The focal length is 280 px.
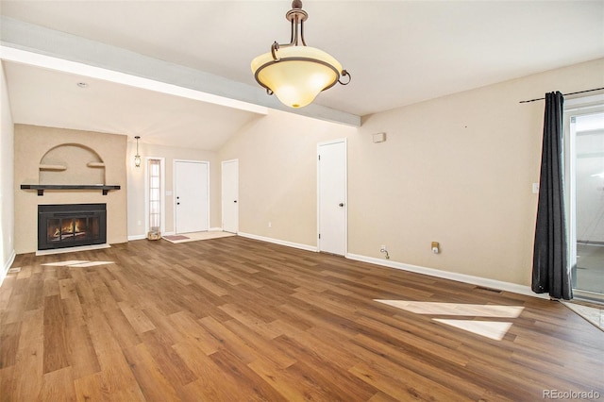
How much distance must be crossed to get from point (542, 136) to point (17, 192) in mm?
8485

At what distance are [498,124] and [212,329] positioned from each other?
12.8 feet

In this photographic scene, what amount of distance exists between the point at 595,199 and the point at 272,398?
12.7 feet

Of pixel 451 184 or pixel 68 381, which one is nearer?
pixel 68 381

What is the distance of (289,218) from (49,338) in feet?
14.3

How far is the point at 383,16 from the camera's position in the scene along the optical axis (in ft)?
6.68

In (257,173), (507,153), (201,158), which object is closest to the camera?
(507,153)

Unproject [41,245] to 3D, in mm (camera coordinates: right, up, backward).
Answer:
(-5254, -906, -5637)

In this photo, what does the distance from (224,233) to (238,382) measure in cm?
657

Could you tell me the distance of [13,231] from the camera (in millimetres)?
5262

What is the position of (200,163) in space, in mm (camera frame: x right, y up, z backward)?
(-3049, 1120, -8383)

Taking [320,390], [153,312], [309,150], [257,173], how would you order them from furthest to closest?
[257,173]
[309,150]
[153,312]
[320,390]

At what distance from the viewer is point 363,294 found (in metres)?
3.27

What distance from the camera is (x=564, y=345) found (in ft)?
7.13

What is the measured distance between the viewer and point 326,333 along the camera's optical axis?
2.39 meters

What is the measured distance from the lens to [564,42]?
2482mm

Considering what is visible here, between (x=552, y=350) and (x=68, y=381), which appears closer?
(x=68, y=381)

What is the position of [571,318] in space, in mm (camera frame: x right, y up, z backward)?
(2534, -1105, -2623)

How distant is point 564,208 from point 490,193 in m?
0.71

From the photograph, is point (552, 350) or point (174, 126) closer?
point (552, 350)

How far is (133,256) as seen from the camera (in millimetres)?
5293

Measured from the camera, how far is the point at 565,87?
299 centimetres

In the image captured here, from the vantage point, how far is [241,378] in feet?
5.95
